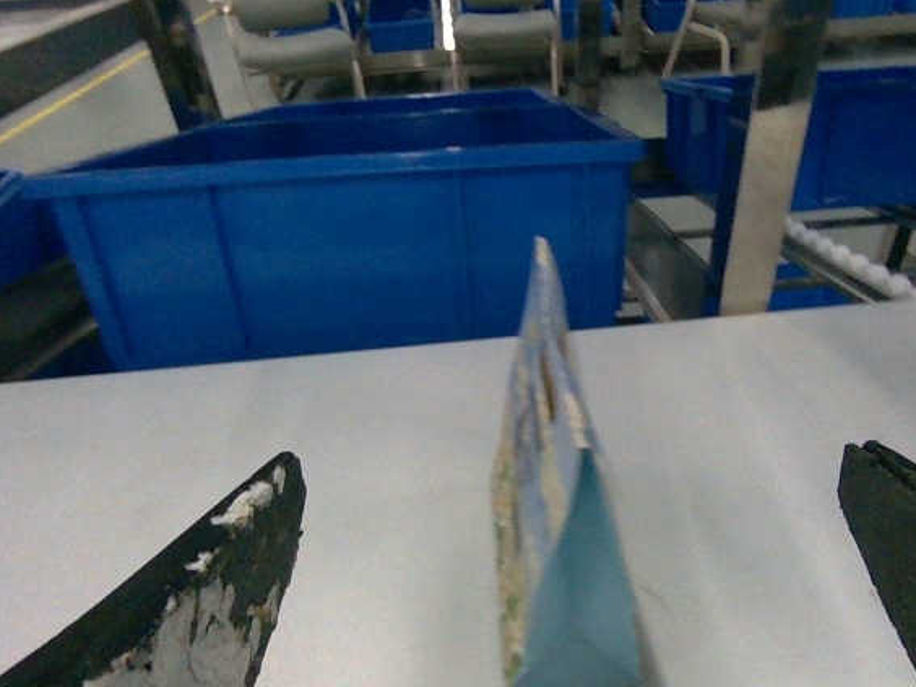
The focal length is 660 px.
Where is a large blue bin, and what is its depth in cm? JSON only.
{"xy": [280, 260], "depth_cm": 52.3}
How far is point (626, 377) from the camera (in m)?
0.45
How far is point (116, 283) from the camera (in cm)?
52.3
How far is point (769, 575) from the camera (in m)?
0.32
